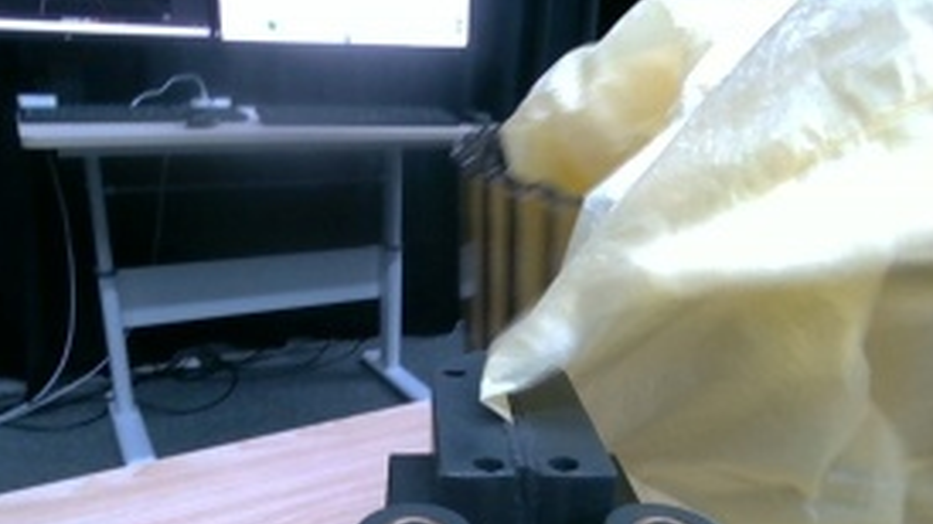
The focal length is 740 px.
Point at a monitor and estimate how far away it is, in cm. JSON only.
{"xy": [284, 5], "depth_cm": 164.4}
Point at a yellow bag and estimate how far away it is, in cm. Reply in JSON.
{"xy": [832, 318], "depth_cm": 10.1}
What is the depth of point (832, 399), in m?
0.107
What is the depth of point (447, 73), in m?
2.013
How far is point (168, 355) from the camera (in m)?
2.097
